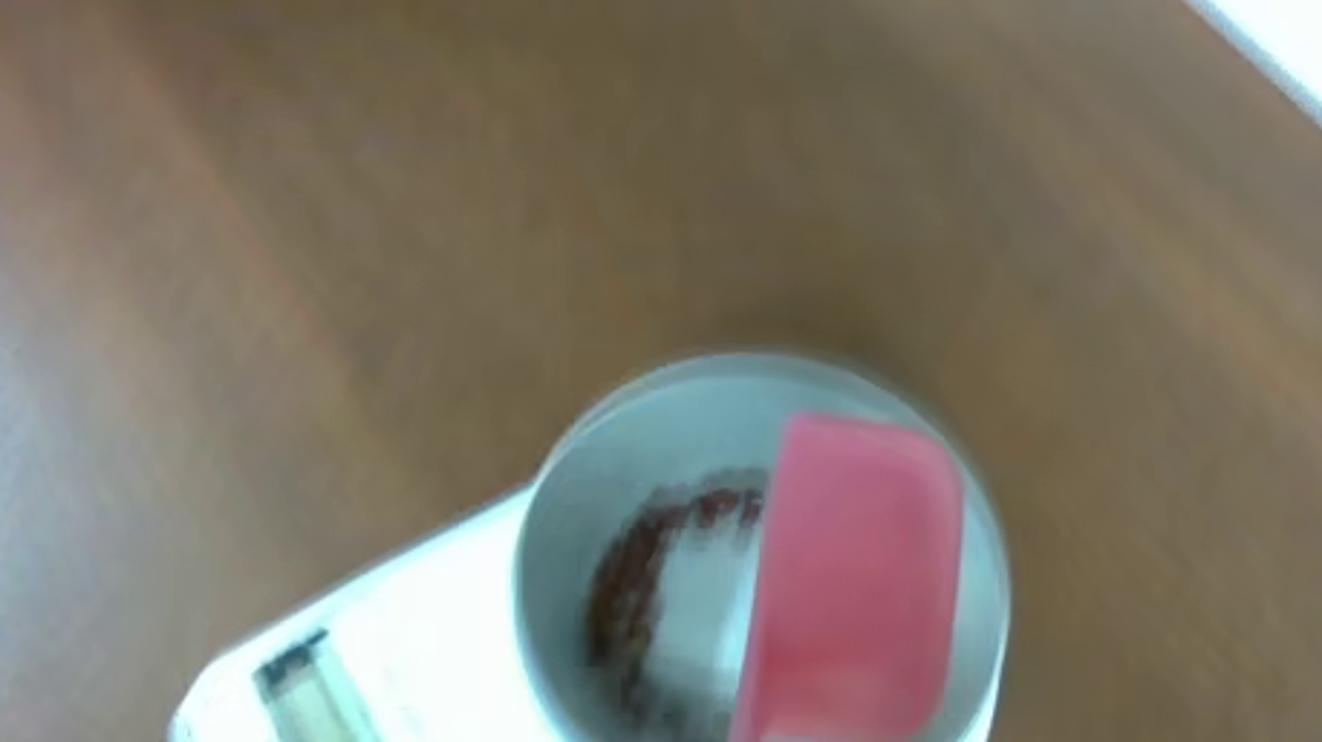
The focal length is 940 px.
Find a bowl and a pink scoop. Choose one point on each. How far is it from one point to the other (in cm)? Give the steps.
Bowl: at (685, 425), depth ≈ 26.1 cm
Pink scoop: at (847, 668), depth ≈ 10.9 cm
Offset in the image plane ≈ 4.9 cm
Depth offset = 26.1 - 10.9 = 15.2 cm
Total distance = √(offset in the image plane² + depth offset²) = √(4.9² + 15.2²) = 16.0 cm
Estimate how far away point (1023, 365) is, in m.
0.355
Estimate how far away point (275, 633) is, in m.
0.270
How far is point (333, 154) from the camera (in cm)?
35.7
